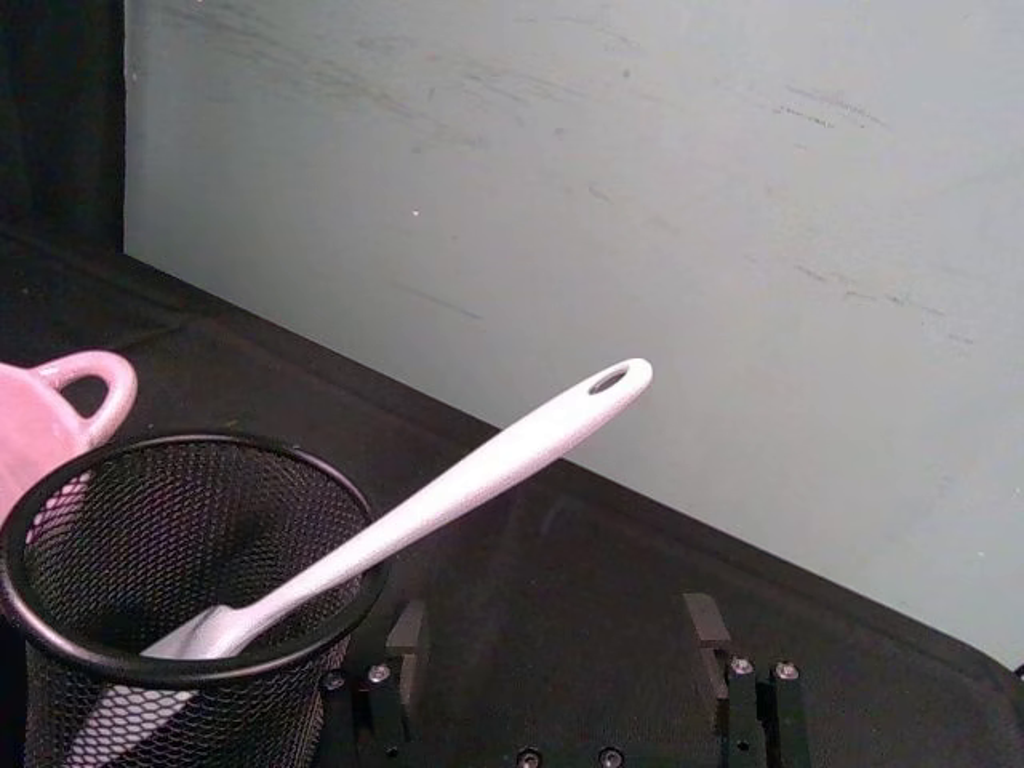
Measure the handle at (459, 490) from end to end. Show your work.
True span ≈ 13.0 cm
Edge pixels: (253, 629), (648, 365)
Span in the image = √((648 − 253)² + (629 − 365)²) = 475 px
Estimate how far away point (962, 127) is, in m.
0.553
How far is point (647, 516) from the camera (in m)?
0.411
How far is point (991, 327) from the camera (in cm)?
60.0
